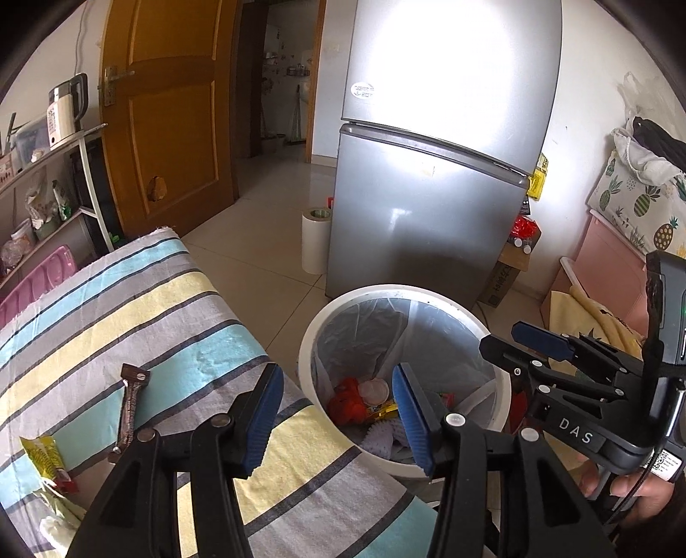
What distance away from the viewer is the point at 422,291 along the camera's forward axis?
0.346 m

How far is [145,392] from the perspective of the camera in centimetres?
16.3

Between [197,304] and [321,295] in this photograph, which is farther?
[321,295]

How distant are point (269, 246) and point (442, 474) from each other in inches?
49.52

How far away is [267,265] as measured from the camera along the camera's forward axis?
3.651 ft

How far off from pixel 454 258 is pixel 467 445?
0.662 metres

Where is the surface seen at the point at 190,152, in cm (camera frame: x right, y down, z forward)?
(-76.9, -75.9, 103.3)

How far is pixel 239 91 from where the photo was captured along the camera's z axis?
1.886 m

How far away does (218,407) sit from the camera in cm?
16.9

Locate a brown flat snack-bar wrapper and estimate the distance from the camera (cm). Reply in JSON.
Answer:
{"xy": [131, 406], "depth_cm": 13.6}

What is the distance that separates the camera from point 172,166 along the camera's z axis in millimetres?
972

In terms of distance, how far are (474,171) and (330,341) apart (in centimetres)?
49.2

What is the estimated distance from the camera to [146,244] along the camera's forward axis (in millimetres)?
305

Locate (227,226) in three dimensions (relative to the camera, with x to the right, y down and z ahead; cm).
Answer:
(-62.6, -41.0, 132.9)

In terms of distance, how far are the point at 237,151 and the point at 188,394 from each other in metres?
2.926

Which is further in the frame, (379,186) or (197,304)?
(379,186)

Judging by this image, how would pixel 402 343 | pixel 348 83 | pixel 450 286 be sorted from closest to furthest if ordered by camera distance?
1. pixel 402 343
2. pixel 348 83
3. pixel 450 286

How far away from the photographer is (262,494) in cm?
12.9

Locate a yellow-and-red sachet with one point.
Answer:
(43, 464)
